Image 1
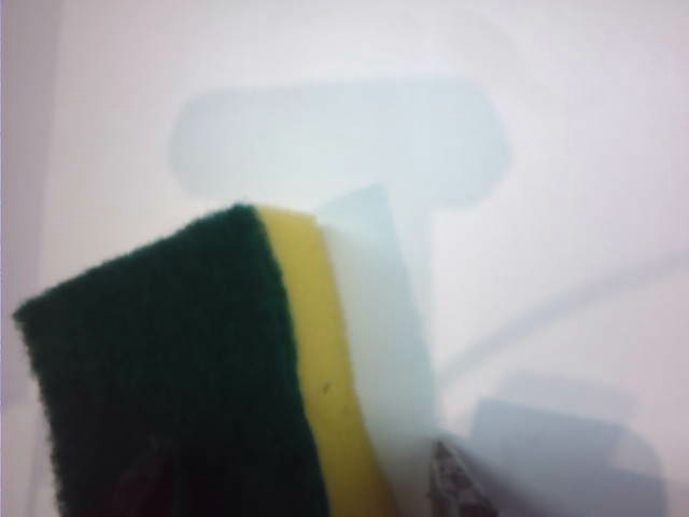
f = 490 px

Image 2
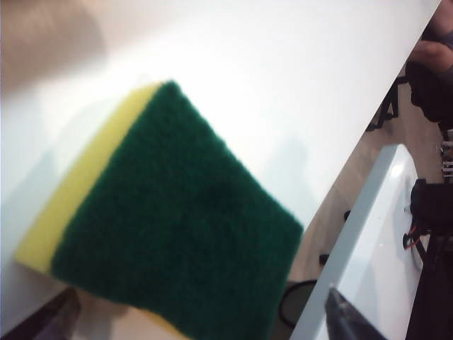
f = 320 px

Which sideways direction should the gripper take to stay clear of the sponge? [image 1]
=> Right.
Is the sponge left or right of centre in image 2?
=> Left.
